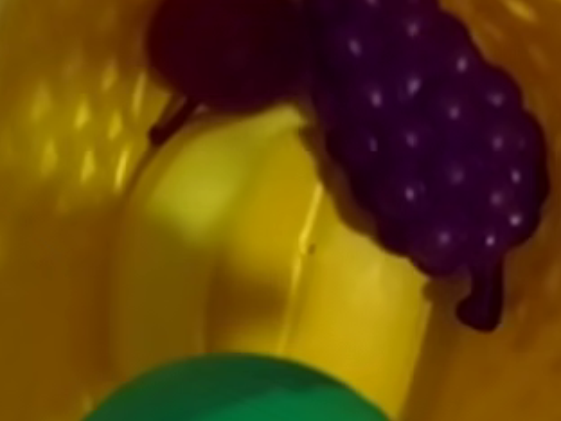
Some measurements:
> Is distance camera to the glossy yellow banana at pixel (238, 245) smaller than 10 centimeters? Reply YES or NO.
NO
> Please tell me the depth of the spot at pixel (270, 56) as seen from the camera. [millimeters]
220 millimeters
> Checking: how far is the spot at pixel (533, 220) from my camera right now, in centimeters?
21.8 centimeters
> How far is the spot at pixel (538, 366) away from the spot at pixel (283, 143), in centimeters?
11.1 centimeters
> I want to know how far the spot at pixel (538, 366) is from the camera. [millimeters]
207 millimeters
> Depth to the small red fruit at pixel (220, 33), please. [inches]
8.6 inches
